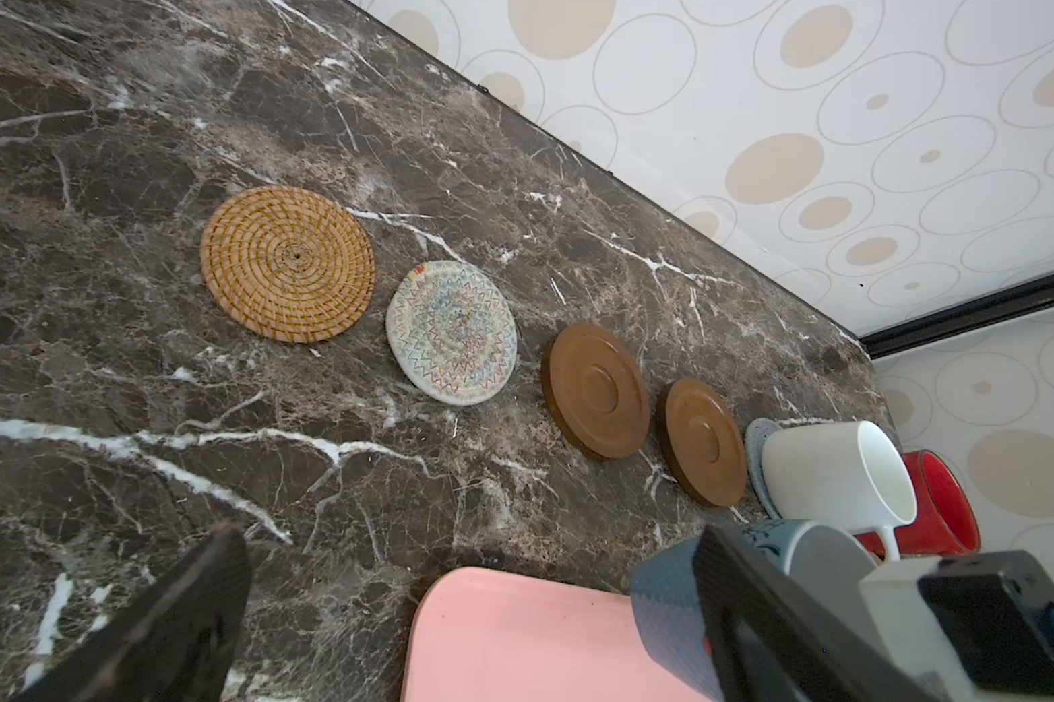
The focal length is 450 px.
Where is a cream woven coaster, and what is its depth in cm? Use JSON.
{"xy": [451, 332], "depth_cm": 33.1}
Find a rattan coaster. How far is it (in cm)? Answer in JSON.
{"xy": [287, 263], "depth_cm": 29.0}
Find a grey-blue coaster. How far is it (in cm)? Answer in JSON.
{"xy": [755, 454], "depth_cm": 46.1}
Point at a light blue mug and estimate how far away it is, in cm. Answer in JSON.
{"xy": [666, 587], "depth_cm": 23.6}
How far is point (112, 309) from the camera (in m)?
0.237
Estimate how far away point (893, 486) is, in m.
0.414
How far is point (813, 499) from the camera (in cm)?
40.7
